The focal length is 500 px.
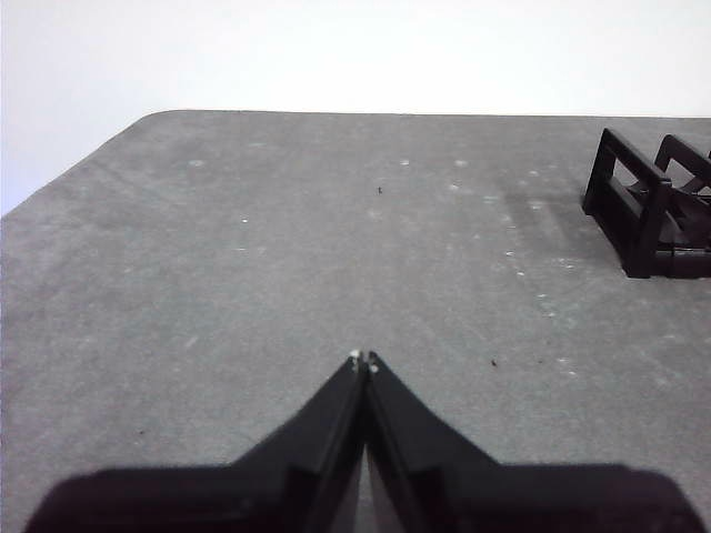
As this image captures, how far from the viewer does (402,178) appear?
54.3 centimetres

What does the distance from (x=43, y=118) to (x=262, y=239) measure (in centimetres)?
53.6

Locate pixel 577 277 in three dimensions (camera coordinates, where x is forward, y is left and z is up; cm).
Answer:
(38.9, -16.4, -0.8)

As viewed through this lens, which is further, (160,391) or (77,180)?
(77,180)

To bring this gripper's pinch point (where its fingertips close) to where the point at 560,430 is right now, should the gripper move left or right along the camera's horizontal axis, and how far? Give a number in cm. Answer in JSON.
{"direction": "right", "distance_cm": 10.3}

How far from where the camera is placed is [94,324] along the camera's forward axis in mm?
331

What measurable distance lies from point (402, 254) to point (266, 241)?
4.53 inches

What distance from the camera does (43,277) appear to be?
375mm

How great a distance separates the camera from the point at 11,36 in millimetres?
686

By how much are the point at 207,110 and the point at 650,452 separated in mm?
692

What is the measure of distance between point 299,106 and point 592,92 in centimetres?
42.2

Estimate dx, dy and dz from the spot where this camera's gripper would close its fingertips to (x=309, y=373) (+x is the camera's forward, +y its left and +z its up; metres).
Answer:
(0.175, 0.033, -0.033)

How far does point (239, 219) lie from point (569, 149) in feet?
1.358

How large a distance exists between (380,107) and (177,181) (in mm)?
336

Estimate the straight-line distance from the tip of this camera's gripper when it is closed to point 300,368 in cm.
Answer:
18.5

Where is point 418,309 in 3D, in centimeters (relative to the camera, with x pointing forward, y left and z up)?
(35.1, -3.8, -2.9)

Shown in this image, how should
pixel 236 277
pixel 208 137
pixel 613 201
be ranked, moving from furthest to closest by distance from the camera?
pixel 208 137, pixel 613 201, pixel 236 277

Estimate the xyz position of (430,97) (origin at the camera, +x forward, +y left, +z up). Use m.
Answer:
(0.728, -0.096, 0.245)

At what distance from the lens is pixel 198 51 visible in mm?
697

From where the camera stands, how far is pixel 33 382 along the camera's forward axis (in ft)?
0.948

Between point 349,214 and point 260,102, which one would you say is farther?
point 260,102

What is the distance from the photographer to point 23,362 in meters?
0.302

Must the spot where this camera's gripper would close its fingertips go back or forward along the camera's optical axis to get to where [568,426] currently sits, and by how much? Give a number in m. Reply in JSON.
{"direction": "forward", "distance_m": 0.146}

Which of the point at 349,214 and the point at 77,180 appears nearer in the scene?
the point at 349,214

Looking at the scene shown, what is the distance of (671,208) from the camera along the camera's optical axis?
41.0 centimetres

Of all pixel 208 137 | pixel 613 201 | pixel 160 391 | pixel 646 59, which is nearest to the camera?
pixel 160 391

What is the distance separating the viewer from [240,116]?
2.366ft
